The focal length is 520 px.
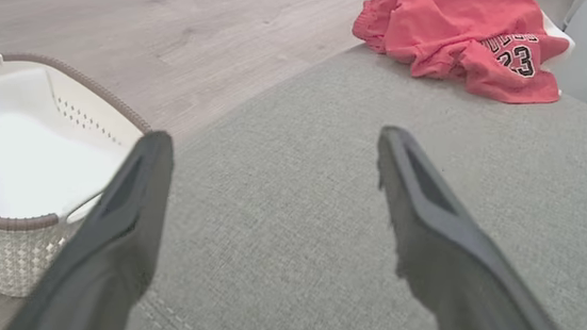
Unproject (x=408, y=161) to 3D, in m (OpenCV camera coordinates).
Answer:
(0.021, -0.001, 0.096)

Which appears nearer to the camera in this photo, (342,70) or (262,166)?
(262,166)

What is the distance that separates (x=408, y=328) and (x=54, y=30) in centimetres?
104.7

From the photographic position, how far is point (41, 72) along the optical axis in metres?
0.70

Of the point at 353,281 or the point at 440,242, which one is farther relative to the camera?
the point at 353,281

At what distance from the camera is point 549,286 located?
0.30m

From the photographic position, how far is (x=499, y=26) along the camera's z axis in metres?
0.50

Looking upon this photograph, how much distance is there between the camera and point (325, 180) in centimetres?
32.8

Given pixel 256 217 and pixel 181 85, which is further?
pixel 181 85

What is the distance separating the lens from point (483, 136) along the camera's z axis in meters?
0.41

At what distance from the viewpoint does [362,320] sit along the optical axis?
26.1cm

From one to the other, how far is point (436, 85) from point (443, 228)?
1.339 ft

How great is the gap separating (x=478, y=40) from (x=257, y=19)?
3.193ft

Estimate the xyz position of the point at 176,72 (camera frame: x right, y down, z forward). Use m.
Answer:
(-0.244, -0.191, 1.059)

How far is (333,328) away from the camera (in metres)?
0.26

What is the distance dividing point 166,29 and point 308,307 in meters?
1.06

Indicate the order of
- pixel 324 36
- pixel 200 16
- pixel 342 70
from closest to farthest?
pixel 342 70 < pixel 200 16 < pixel 324 36

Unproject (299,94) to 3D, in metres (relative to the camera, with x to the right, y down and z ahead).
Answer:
(0.005, -0.058, 0.420)

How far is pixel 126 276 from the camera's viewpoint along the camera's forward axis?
80 millimetres

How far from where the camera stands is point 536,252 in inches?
12.35

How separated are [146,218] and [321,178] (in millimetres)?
246

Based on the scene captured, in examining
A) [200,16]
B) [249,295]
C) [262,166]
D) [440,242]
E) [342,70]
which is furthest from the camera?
[200,16]

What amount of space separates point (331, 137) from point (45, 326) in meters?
0.31
